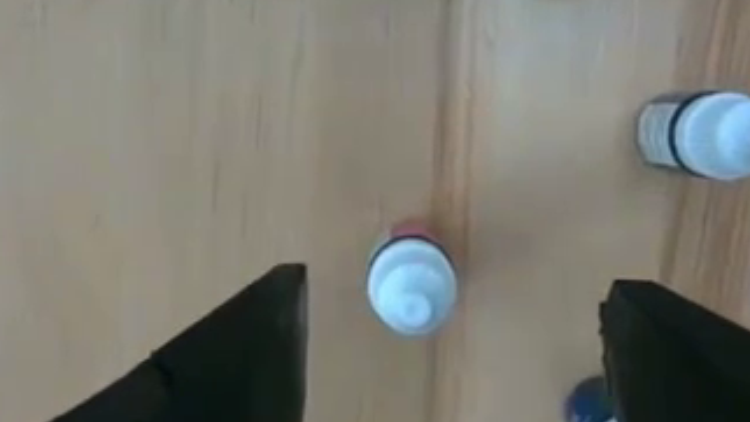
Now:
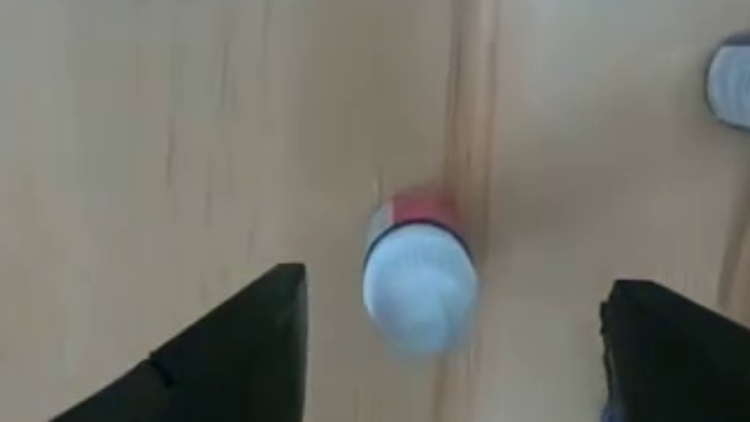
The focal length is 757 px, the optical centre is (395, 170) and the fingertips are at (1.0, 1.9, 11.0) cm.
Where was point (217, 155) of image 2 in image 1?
[250, 192]
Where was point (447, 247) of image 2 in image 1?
[434, 252]
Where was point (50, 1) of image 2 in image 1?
[124, 74]
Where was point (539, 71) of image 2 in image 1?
[506, 122]
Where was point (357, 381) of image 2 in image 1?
[361, 380]
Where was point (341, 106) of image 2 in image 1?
[349, 151]
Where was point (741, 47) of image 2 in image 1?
[661, 104]
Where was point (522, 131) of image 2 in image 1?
[494, 169]
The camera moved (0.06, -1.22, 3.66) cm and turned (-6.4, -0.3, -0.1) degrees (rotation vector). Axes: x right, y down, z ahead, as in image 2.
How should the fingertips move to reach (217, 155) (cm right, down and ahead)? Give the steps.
In image 1: (250, 192)
Lens distortion: small
Without the rotation = (250, 192) rotated by (6.4, 0.3, 0.1) degrees = (254, 107)
Parallax in y = 107 - 155 = -48 px
Pixels from centre = 107 - 170 = -63 px
Depth = (focal length * move down - pixels from centre * move ahead) / parallax = (757 * (-1.22) - (-63) * 3.66) / (-48) = (-923.54 - (-230.58)) / (-48) = -692.96 / (-48) = 14.4 cm
Right of the camera = (x - centre x) * depth / focal length = (217 - 395) * 14.4 / 757 = -3.4 cm
Down from the camera = (y - centre y) * depth / focal length = (155 - 170) * 14.4 / 757 = -0.3 cm
From the fingertips = (right, down, depth) - fingertips = (-3.4, -0.3, 14.4) - (1.0, 1.9, 11.0) = (-4.4, -2.2, 3.4) cm
Would closing now pinch that exact spot? no
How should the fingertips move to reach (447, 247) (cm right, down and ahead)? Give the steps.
In image 1: (434, 252)
Lens distortion: small
Without the rotation = (434, 252) rotated by (6.4, 0.3, 0.1) degrees = (438, 167)
Parallax in y = 167 - 247 = -80 px
Pixels from centre = 167 - 170 = -3 px
Depth = (focal length * move down - pixels from centre * move ahead) / parallax = (757 * (-1.22) - (-3) * 3.66) / (-80) = (-923.54 - (-10.98)) / (-80) = -912.56 / (-80) = 11.4 cm
Right of the camera = (x - centre x) * depth / focal length = (447 - 395) * 11.4 / 757 = 0.8 cm
Down from the camera = (y - centre y) * depth / focal length = (247 - 170) * 11.4 / 757 = 1.2 cm
From the fingertips = (right, down, depth) - fingertips = (0.8, 1.2, 11.4) - (1.0, 1.9, 11.0) = (-0.2, -0.7, 0.4) cm
Would closing now pinch that exact spot? maybe
